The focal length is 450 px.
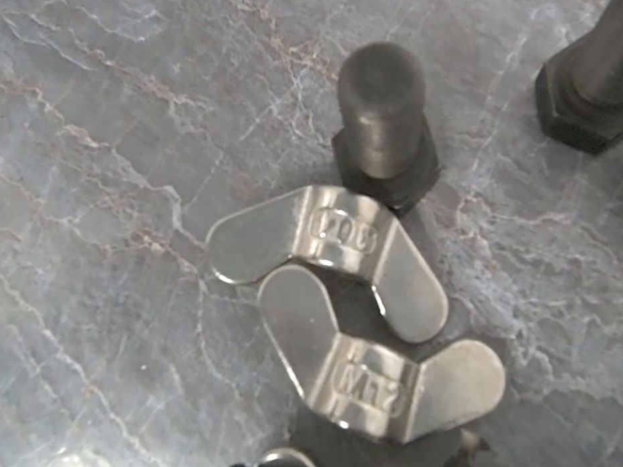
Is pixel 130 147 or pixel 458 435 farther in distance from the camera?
pixel 130 147

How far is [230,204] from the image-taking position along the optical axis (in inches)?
4.80

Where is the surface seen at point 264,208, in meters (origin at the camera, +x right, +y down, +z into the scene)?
(-0.010, -0.005, 0.103)

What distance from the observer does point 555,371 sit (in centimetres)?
9.8

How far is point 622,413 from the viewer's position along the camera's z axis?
9.4cm

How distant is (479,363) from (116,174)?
0.105 metres

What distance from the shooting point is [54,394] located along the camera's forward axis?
4.64 inches

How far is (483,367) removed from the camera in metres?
0.096

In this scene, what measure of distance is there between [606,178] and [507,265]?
0.032m

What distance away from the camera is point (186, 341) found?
115 mm

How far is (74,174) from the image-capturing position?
132mm

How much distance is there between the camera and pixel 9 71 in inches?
5.70

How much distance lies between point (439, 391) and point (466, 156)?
0.055 metres

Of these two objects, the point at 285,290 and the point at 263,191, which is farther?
the point at 263,191

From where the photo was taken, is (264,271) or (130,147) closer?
(264,271)

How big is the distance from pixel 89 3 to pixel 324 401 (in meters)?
0.134

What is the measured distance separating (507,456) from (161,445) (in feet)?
0.260

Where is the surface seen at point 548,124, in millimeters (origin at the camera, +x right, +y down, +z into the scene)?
(58, -25, 106)

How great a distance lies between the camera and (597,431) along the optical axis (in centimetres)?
9.4

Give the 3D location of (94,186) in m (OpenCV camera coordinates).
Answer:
(-0.059, -0.012, 0.130)
